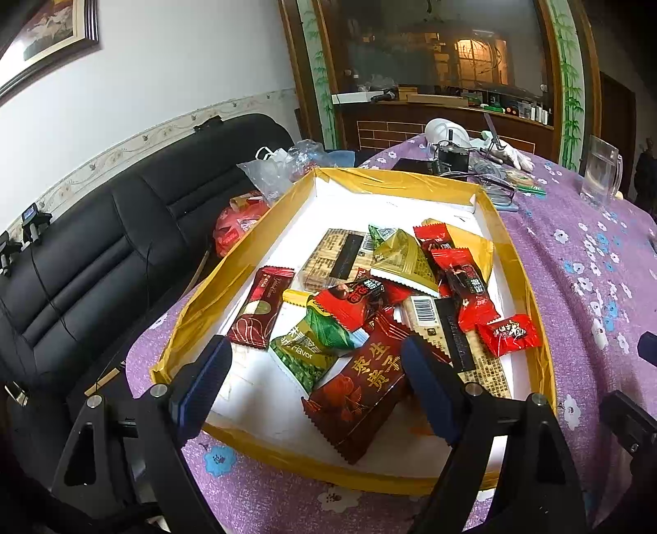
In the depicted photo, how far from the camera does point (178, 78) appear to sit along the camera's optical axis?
88.2 centimetres

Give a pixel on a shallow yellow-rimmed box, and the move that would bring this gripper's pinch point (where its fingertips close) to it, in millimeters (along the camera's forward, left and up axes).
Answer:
(525,288), offset (4, -151, 20)

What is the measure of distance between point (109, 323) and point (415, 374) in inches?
38.48

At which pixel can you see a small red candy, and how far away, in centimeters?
[509,333], 11.4 centimeters

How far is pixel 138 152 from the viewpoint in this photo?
0.872 metres

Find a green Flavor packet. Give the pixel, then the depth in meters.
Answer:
[312, 349], 0.148 meters

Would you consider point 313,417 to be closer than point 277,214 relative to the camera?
Yes

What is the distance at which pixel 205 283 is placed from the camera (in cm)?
16.9

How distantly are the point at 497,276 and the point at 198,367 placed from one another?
0.236m

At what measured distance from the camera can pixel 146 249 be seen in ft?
2.562

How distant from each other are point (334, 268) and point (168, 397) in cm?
15.3

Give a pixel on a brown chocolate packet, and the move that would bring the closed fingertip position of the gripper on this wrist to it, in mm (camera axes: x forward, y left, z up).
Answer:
(261,308), offset (53, 40, 5)

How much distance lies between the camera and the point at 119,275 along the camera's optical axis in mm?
707

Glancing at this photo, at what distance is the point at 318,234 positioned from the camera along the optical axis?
27.1 cm

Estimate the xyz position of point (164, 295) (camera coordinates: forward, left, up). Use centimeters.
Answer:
(83.7, 57.2, -10.0)

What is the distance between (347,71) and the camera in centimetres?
118.1

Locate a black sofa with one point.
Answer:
(82, 262)

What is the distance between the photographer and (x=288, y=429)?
125 mm

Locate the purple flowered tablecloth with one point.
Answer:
(583, 254)

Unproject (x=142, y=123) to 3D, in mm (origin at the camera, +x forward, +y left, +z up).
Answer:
(835, 817, 687)

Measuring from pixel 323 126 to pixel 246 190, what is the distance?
86.2 centimetres

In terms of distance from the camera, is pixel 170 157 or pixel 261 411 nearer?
pixel 261 411
